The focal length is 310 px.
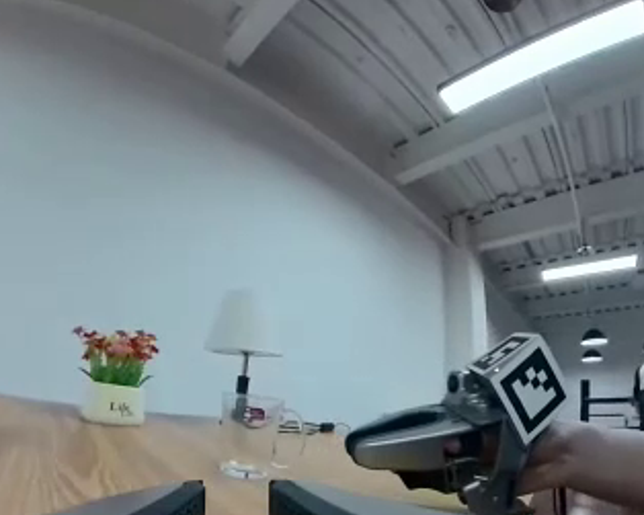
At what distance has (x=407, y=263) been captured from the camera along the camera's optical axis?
8.670 ft

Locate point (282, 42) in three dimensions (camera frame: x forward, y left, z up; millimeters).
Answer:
(1893, 182, 1409)

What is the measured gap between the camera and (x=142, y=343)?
0.525m

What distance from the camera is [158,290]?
47.81 inches

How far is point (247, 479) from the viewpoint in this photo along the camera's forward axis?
1.031 feet

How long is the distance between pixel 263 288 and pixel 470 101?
5.930 feet

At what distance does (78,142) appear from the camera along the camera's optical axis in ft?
3.690

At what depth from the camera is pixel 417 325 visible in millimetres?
2542

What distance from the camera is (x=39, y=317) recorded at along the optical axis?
0.838 metres

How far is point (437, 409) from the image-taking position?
28.6cm

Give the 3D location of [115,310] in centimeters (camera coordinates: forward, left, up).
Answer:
(105.8, 83.0, -19.7)

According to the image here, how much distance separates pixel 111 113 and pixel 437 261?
283.6 centimetres

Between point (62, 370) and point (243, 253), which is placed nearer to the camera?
point (62, 370)

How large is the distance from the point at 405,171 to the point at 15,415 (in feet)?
8.905

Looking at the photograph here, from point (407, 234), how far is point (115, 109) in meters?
2.320

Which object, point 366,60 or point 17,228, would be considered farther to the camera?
point 366,60

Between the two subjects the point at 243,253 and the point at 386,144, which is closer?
the point at 243,253
